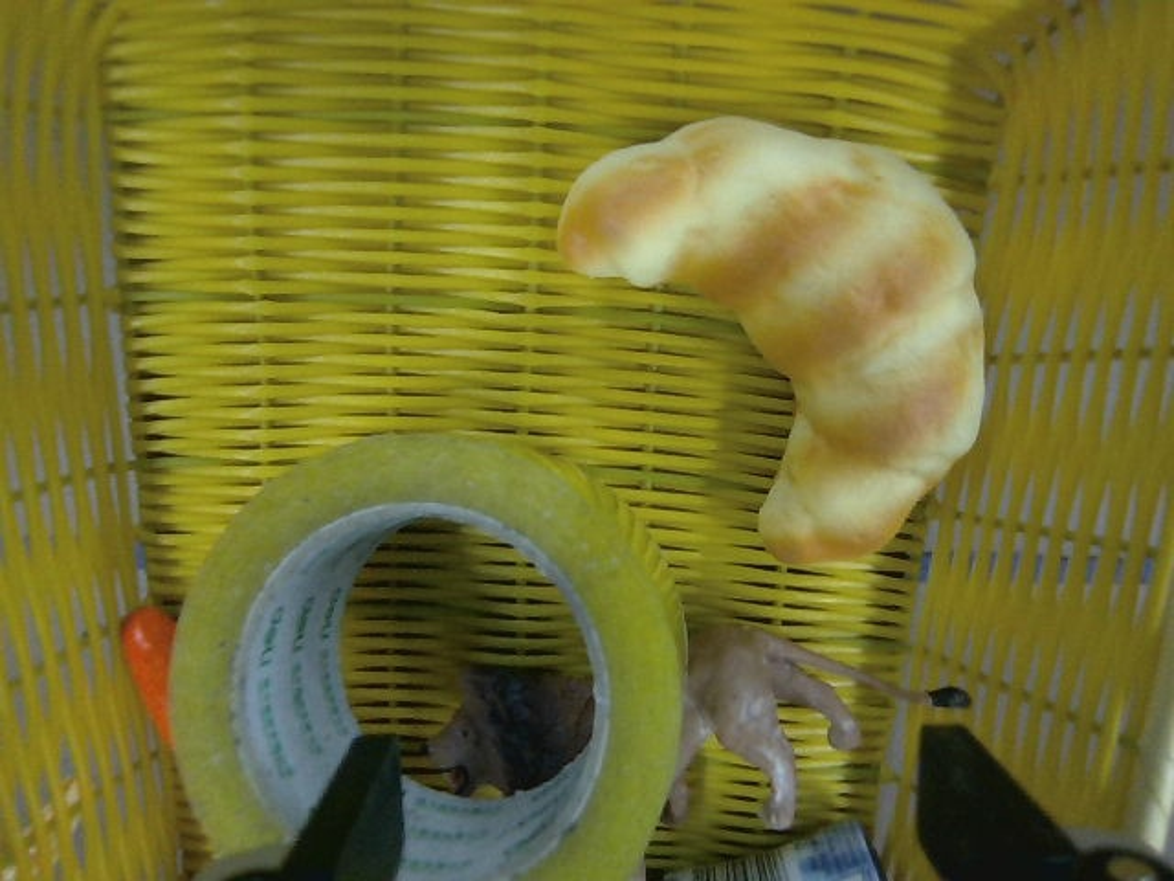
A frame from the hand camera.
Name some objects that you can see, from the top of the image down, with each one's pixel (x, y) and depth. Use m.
1. yellow plastic basket: [241, 241]; 0.205 m
2. croissant bread: [844, 267]; 0.174 m
3. orange toy carrot: [147, 634]; 0.222 m
4. yellow tape roll: [261, 714]; 0.186 m
5. toy lion figurine: [510, 731]; 0.217 m

